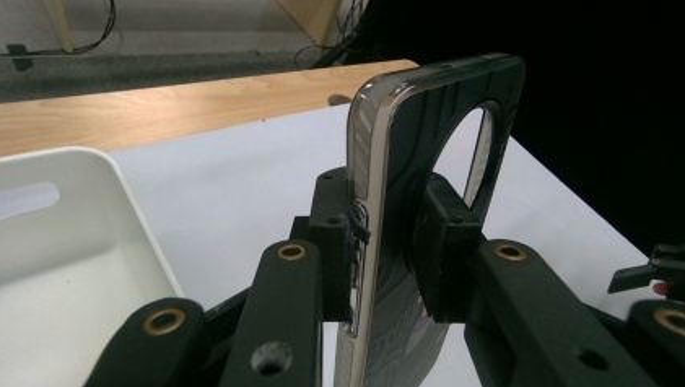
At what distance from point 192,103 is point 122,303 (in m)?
0.256

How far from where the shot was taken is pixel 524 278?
64 millimetres

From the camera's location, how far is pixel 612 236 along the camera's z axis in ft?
1.665

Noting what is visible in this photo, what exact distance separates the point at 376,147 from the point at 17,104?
417 millimetres

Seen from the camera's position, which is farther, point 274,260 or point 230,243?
point 230,243

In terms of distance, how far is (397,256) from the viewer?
0.092m

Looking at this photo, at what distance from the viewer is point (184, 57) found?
152.8 centimetres

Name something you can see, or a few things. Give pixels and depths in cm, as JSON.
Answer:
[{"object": "case", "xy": [404, 200], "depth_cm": 8.5}]

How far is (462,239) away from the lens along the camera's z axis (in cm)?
7.8

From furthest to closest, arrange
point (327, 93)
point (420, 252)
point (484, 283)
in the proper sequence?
point (327, 93) → point (420, 252) → point (484, 283)

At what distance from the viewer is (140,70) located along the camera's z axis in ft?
4.557

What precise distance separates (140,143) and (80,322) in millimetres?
189

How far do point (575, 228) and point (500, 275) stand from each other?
51.6 centimetres

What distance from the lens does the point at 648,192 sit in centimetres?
82.3

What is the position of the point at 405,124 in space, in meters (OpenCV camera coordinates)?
(0.013, -0.015, 0.075)

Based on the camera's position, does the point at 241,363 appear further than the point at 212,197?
No

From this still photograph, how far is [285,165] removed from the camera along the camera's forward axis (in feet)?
1.243

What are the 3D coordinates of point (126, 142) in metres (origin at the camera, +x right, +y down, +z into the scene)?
(-0.217, -0.051, 0.351)
